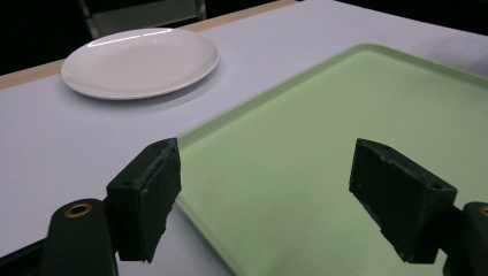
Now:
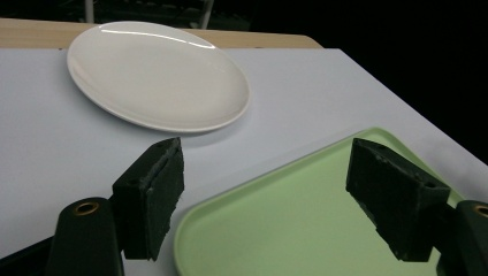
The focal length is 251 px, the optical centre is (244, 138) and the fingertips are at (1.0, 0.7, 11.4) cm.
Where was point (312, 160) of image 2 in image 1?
[289, 85]
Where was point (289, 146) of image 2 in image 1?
[268, 83]
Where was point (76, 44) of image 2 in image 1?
[68, 62]
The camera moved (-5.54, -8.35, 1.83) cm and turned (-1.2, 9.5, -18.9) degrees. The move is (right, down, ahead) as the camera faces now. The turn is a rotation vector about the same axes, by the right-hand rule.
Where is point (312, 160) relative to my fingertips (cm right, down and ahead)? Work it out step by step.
Match in image 1: (289, 85)
Lens distortion: small
Without the rotation = (289, 85) rotated by (1.2, -9.5, 18.9) degrees = (263, 91)
Disparity in y = 91 - 160 = -69 px
Pixels from centre = 91 - 138 = -47 px
Depth = (focal length · move down - pixels from centre · move ahead) / disparity = (251 · (-8.35) - (-47) · 1.83) / (-69) = (-2095.85 - (-86.01)) / (-69) = -2009.84 / (-69) = 29.1 cm
Right of the camera = (x - centre x) · depth / focal length = (312 - 244) · 29.1 / 251 = 7.9 cm
Down from the camera = (y - centre y) · depth / focal length = (160 - 138) · 29.1 / 251 = 2.6 cm
From the fingertips = (right, down, depth) - fingertips = (7.9, 2.6, 29.1) - (1.0, 0.7, 11.4) = (6.9, 1.9, 17.7) cm
Between the fingers? no
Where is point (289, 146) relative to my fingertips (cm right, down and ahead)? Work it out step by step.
Match in image 1: (268, 83)
Lens distortion: small
Without the rotation = (268, 83) rotated by (1.2, -9.5, 18.9) degrees = (244, 82)
Disparity in y = 82 - 146 = -64 px
Pixels from centre = 82 - 138 = -56 px
Depth = (focal length · move down - pixels from centre · move ahead) / disparity = (251 · (-8.35) - (-56) · 1.83) / (-64) = (-2095.85 - (-102.48)) / (-64) = -1993.37 / (-64) = 31.1 cm
Right of the camera = (x - centre x) · depth / focal length = (289 - 244) · 31.1 / 251 = 5.6 cm
Down from the camera = (y - centre y) · depth / focal length = (146 - 138) · 31.1 / 251 = 1.0 cm
From the fingertips = (right, down, depth) - fingertips = (5.6, 1.0, 31.1) - (1.0, 0.7, 11.4) = (4.6, 0.3, 19.7) cm
Between the fingers? no
